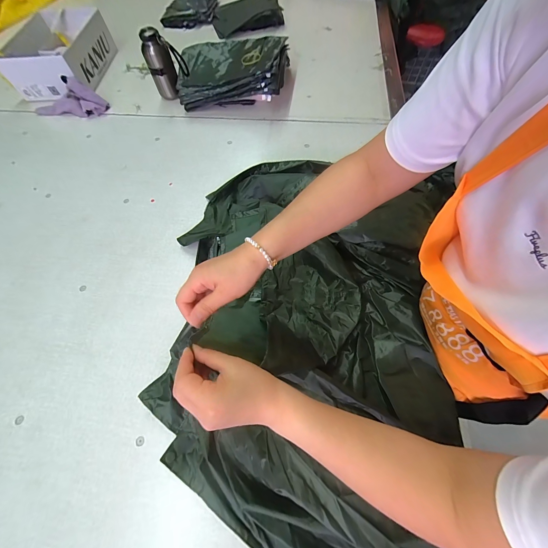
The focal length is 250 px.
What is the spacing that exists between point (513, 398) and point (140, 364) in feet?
1.916

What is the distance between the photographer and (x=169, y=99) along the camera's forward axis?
2.638 ft

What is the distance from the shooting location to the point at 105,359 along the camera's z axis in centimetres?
46.5

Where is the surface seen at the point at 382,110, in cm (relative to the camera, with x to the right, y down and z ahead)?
(33.1, -49.8, 75.3)

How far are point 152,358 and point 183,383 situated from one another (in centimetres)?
26.8

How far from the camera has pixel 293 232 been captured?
29.9 cm

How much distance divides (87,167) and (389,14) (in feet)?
4.554

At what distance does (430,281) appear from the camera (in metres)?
0.250

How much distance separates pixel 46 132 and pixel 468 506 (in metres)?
1.212

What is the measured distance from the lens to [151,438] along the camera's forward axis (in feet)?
1.320

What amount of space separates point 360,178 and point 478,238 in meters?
0.146

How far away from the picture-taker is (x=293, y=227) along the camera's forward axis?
0.298m

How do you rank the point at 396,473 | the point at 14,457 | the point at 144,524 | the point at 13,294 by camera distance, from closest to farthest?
1. the point at 396,473
2. the point at 144,524
3. the point at 14,457
4. the point at 13,294

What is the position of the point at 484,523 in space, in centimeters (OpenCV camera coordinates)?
(16.8, 19.9, 19.6)

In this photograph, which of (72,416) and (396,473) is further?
(72,416)

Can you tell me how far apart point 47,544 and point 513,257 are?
67.0 centimetres

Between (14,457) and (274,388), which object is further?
(14,457)

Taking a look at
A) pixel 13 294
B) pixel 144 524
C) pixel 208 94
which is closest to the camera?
pixel 144 524

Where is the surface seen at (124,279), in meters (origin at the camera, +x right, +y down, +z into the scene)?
(-0.323, 0.013, 0.536)

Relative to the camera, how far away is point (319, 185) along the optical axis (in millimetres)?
320

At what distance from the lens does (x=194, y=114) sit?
762 mm

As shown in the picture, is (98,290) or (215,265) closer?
(215,265)

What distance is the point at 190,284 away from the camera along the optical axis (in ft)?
0.945
